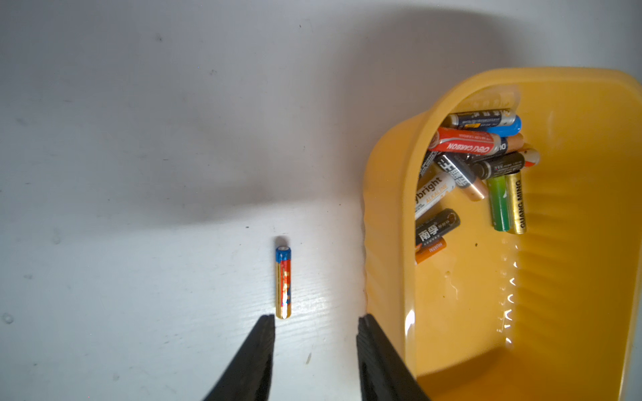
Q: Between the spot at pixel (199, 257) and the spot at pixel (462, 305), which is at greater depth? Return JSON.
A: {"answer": "spot at pixel (462, 305)"}
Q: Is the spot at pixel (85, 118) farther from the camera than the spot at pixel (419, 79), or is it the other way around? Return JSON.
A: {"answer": "spot at pixel (419, 79)"}
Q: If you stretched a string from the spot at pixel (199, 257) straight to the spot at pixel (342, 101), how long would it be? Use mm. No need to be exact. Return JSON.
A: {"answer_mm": 124}
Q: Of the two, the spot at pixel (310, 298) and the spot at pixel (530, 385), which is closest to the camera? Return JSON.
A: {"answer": "spot at pixel (310, 298)"}
